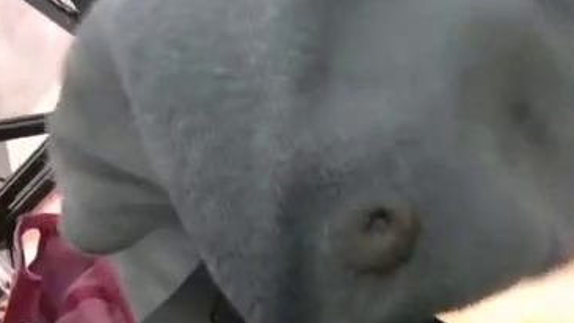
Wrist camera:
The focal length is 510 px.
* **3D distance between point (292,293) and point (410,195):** 19 millimetres.
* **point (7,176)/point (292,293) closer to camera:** Point (292,293).
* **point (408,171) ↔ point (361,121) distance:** 9 millimetres.
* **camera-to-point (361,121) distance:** 68 millimetres.
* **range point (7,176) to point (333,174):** 788 millimetres.
